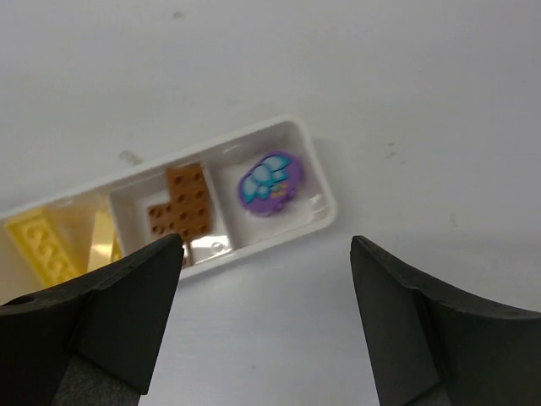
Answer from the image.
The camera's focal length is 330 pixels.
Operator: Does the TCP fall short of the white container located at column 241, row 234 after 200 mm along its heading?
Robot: Nope
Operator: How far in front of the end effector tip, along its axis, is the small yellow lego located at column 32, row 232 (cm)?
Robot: About 7.2 cm
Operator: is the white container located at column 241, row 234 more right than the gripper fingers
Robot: Nope
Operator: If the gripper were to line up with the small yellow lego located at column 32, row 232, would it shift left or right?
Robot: Left
